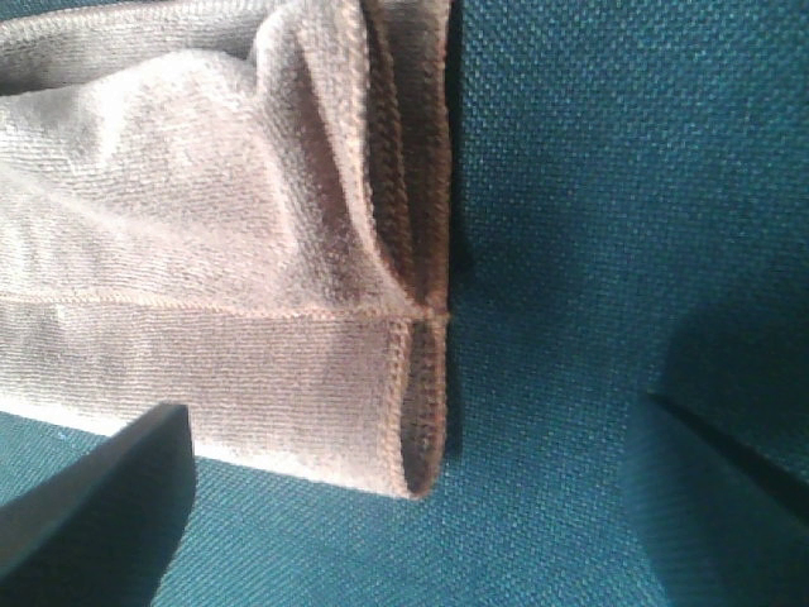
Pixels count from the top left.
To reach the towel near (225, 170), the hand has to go left.
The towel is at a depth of 5.1 inches.
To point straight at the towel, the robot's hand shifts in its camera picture up.
